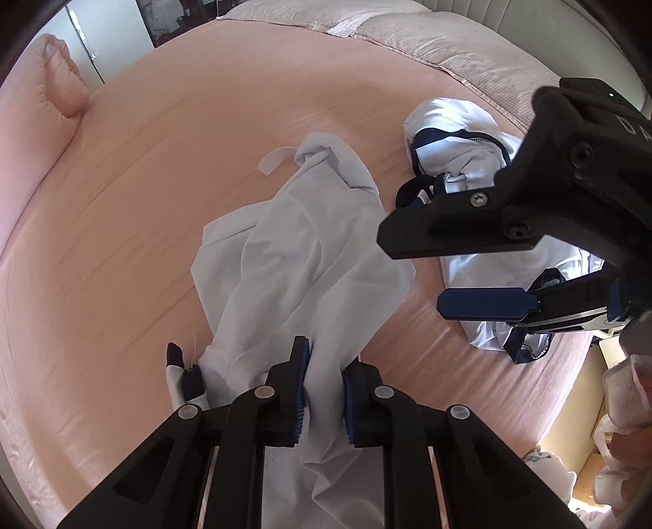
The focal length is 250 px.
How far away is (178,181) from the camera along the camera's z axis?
238 millimetres

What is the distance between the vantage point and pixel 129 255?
21.2cm

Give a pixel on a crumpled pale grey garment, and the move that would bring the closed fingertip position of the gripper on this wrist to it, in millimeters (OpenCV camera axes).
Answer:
[302,261], offset (-12, -44, 19)

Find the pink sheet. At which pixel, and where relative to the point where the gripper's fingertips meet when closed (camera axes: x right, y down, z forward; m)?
(163, 163), offset (-0.206, -0.182, 0.120)

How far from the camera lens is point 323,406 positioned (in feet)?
0.308

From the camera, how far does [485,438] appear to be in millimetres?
51

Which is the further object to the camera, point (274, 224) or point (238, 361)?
point (274, 224)

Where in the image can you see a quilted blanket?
(448, 45)

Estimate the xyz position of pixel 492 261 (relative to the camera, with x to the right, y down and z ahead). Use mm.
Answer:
(148, -14, 181)

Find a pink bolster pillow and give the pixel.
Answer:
(53, 94)

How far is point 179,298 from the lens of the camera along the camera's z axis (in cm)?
19.7

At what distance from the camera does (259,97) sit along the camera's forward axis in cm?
28.3

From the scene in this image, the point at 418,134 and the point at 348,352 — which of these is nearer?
the point at 348,352

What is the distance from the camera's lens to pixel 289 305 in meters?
0.143

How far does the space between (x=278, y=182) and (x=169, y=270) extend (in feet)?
0.444

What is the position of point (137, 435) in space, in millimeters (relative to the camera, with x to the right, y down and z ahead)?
(-182, 156, 155)

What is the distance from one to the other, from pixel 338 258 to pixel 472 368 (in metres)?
0.148

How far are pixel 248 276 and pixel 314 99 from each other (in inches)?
10.76

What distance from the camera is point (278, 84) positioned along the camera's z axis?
0.294 metres

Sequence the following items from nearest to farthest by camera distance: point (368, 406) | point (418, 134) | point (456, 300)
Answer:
1. point (368, 406)
2. point (456, 300)
3. point (418, 134)

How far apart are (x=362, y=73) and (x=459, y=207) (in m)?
0.394
